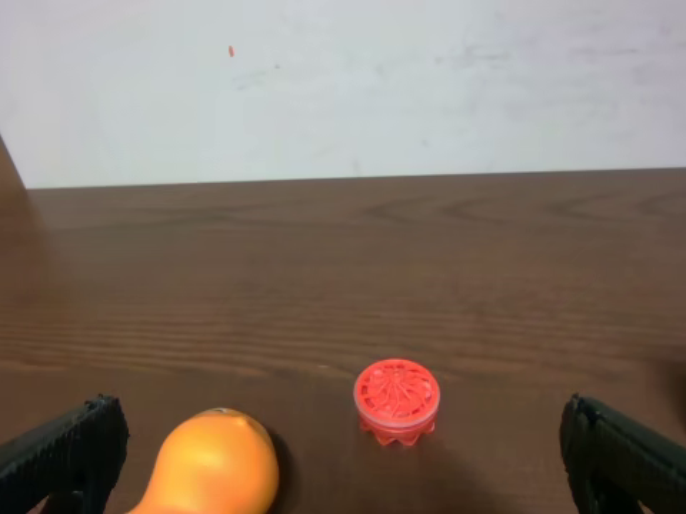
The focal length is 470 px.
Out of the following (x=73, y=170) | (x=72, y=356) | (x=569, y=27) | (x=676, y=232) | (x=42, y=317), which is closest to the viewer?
(x=72, y=356)

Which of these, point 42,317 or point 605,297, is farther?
point 42,317

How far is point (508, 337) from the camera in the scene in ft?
1.13

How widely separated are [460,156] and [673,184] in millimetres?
242

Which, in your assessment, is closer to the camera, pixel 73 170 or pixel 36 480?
pixel 36 480

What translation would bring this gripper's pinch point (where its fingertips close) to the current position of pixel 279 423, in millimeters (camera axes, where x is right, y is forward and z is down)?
(-39, 199, 72)

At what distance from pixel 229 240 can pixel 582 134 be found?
0.43 m

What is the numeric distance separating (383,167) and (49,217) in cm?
43.0

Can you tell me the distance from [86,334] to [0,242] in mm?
261

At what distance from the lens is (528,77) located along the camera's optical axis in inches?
20.48

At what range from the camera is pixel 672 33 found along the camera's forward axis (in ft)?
1.59

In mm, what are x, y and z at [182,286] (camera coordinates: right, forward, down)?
(-151, 432, 28)

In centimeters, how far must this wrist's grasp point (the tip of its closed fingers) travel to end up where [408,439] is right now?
19.3

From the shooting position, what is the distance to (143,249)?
49.6cm

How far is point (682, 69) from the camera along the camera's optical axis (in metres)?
0.50

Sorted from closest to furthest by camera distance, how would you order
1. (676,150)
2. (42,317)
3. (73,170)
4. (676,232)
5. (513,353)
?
(513,353) → (42,317) → (676,232) → (676,150) → (73,170)

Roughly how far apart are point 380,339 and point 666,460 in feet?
0.96

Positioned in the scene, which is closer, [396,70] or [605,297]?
[605,297]

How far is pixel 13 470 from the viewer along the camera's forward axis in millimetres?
67

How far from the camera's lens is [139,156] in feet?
2.03

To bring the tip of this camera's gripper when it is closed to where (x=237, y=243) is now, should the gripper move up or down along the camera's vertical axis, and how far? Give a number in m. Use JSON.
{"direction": "up", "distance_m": 0.048}

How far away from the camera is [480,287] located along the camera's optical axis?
1.305 ft

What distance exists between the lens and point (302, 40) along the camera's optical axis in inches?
20.44

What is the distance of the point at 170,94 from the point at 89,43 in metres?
0.11

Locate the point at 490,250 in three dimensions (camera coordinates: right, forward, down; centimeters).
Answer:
(14.1, 44.4, -0.6)

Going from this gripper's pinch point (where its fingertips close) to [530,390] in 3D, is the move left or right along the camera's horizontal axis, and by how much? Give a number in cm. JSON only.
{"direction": "right", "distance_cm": 12.5}

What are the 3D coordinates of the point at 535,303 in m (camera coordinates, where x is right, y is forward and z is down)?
(0.155, 0.374, 0.038)
